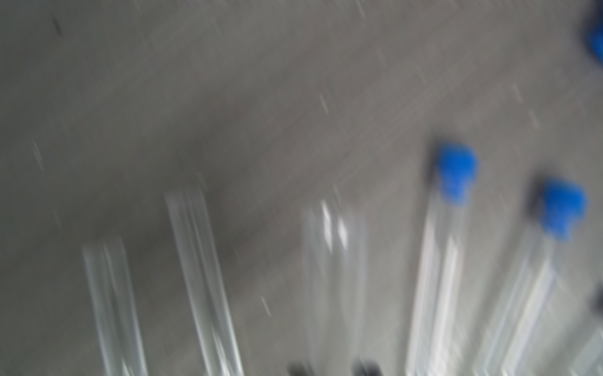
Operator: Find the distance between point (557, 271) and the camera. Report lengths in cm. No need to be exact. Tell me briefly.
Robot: The range from the camera to point (557, 271) is 15cm.
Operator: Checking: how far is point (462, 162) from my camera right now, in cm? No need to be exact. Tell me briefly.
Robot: The camera sees point (462, 162) at a depth of 14cm.
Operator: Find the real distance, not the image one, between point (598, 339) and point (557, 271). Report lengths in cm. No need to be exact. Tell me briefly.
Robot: Point (598, 339) and point (557, 271) sit about 4cm from each other.
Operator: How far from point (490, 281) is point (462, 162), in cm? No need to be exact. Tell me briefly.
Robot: The direct distance between point (462, 162) and point (490, 281) works out to 6cm.
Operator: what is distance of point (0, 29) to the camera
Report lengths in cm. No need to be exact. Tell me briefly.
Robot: Measured from the camera, point (0, 29) is 16cm away.
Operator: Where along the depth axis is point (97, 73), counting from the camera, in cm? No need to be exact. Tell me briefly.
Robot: The camera sees point (97, 73) at a depth of 16cm.
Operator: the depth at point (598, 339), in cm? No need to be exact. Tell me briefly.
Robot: The depth of point (598, 339) is 15cm.
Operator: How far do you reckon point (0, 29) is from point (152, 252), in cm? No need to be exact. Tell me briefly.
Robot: The straight-line distance between point (0, 29) and point (152, 252) is 12cm.
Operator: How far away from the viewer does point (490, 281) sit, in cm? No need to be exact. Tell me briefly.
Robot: The camera is separated from point (490, 281) by 15cm.
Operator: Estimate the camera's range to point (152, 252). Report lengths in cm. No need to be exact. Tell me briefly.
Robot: From the lens, point (152, 252) is about 16cm away.
